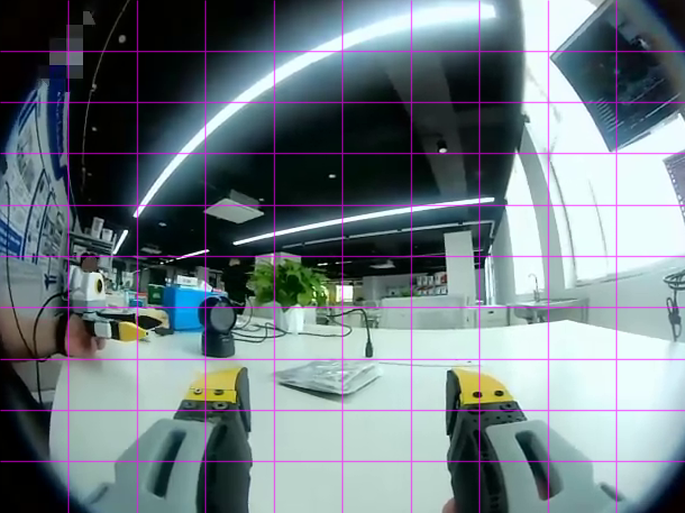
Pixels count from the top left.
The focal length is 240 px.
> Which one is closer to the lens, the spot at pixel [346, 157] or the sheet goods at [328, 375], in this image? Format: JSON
{"estimate": "sheet goods at [328, 375]"}
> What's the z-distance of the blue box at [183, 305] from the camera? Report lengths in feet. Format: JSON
{"estimate_ft": 2.1}
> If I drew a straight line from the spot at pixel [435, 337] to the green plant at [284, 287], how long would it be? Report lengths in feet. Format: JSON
{"estimate_ft": 2.0}
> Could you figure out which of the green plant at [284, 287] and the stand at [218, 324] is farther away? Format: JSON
{"estimate": "green plant"}
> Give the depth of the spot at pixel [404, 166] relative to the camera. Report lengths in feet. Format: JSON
{"estimate_ft": 10.1}
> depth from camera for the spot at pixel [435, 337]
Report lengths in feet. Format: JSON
{"estimate_ft": 2.5}
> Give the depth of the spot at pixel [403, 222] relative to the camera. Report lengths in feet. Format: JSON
{"estimate_ft": 15.5}
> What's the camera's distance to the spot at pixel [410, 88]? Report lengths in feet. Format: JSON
{"estimate_ft": 5.9}
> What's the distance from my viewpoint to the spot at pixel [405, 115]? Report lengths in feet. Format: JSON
{"estimate_ft": 7.2}
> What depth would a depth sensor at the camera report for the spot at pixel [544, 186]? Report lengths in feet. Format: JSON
{"estimate_ft": 5.1}
